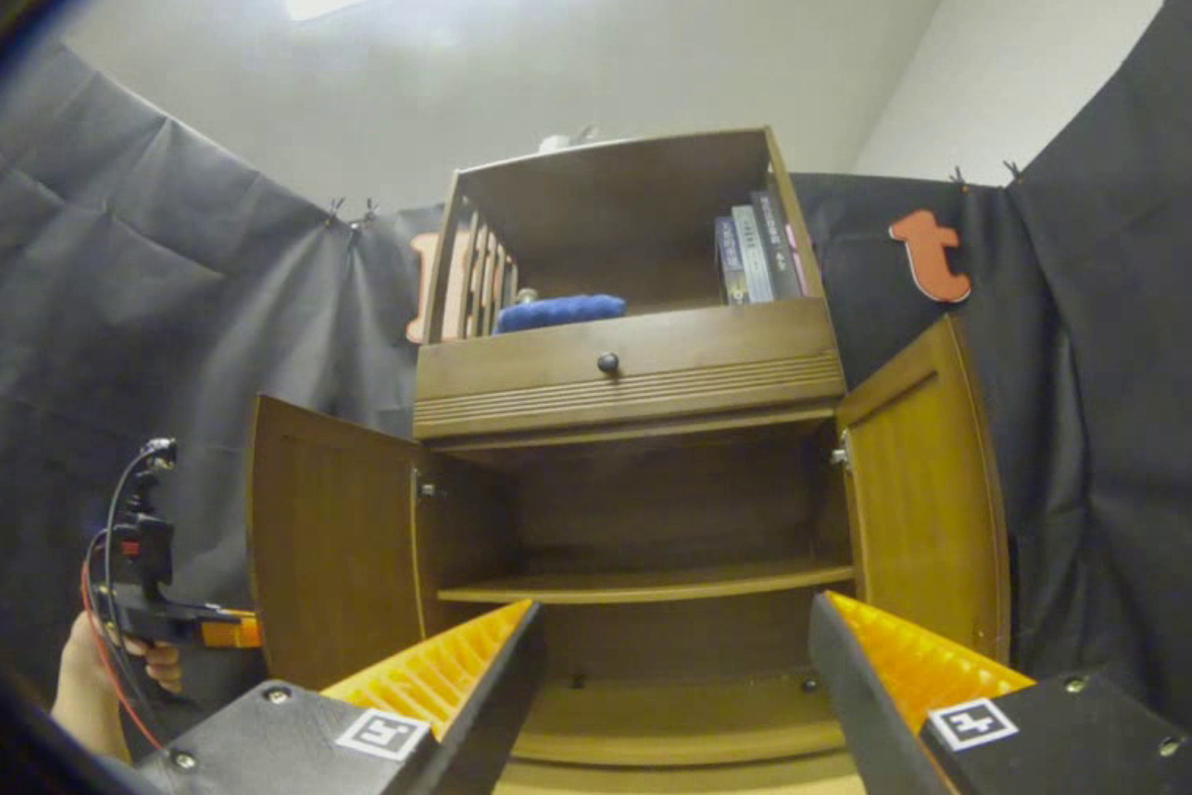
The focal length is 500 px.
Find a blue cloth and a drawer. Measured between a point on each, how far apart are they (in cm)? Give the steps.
Blue cloth: pixel (559, 313), depth ≈ 67.0 cm
Drawer: pixel (624, 370), depth ≈ 61.5 cm
Difference across the image ≈ 13.3 cm
Depth difference = 67.0 − 61.5 = 5.5 cm
Distance = √(difference across the image² + depth difference²) = √(13.3² + 5.5²) = 14.4 cm
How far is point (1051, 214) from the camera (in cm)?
98.8
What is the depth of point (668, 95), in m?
2.10
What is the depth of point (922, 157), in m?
1.81
